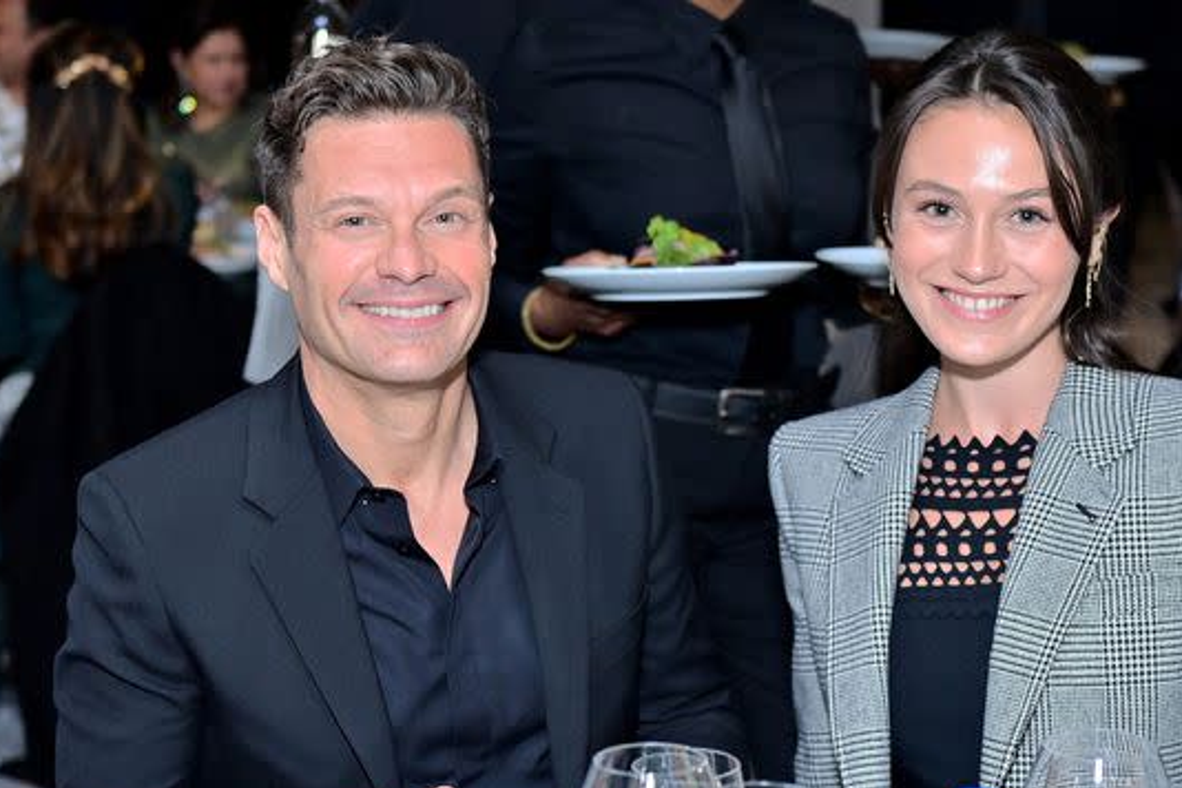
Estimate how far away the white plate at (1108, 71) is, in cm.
415.2
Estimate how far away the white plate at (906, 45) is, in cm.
387.7
